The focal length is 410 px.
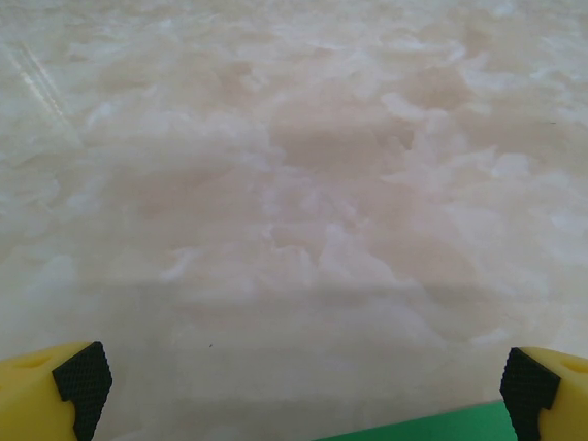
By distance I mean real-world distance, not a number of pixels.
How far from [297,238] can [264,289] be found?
0.026m

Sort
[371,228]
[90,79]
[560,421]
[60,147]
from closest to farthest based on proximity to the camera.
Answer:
1. [560,421]
2. [371,228]
3. [60,147]
4. [90,79]

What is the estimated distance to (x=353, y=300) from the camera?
0.152 meters

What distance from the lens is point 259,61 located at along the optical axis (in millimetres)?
236

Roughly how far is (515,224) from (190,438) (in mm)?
148

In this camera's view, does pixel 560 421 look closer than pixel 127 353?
Yes

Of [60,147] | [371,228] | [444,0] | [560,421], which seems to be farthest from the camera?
[444,0]

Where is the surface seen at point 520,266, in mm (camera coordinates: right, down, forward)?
(89, 18, 157)

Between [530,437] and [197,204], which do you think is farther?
[197,204]

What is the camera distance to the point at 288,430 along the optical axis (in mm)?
128

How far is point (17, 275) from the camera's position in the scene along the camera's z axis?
16.3 cm

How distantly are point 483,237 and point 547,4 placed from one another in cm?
20.0

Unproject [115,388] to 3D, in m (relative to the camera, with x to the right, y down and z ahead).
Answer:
(-0.060, 0.057, 0.137)

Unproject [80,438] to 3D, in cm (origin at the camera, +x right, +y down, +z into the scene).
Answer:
(-4.5, 4.6, 8.6)

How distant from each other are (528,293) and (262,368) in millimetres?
103

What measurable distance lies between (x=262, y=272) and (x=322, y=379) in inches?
1.82

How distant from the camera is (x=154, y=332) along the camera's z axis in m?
0.148

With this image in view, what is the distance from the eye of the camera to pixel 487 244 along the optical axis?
0.163m

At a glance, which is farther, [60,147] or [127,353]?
[60,147]

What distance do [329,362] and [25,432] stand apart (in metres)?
0.091

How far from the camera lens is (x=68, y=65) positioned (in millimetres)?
240

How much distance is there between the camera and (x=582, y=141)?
0.193m

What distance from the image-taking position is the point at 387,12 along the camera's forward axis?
26.1 centimetres
